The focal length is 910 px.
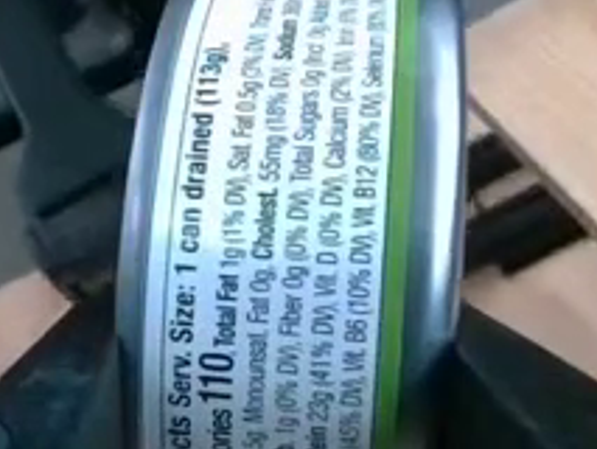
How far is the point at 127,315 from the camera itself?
9.2 centimetres

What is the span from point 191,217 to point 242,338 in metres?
0.013

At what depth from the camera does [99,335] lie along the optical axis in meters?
0.091

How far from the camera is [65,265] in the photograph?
1.327 ft

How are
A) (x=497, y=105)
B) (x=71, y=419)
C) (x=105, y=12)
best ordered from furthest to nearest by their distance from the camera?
(x=105, y=12) > (x=497, y=105) > (x=71, y=419)

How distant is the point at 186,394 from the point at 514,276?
0.412m

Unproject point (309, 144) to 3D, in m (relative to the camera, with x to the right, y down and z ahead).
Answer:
(0.001, -0.008, 0.094)

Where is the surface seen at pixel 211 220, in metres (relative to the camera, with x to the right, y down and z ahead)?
(-0.009, 0.000, 0.091)

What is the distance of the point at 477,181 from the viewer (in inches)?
20.40

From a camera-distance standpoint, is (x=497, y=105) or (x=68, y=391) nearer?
(x=68, y=391)

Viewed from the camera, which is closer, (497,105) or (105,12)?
(497,105)

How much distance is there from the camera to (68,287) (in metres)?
0.413

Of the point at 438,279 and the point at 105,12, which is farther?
the point at 105,12

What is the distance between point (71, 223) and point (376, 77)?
1.075 feet

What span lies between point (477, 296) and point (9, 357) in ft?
0.995

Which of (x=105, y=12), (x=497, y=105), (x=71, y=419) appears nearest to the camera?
(x=71, y=419)

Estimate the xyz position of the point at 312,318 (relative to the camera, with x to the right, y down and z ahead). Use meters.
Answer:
(0.001, 0.009, 0.090)

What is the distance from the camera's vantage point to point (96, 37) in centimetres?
72.9

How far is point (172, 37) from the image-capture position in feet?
0.330

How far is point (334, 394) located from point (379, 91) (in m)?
0.031

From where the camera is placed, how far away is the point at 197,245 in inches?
3.58

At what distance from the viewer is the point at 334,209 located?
0.300 feet

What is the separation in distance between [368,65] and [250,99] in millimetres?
13
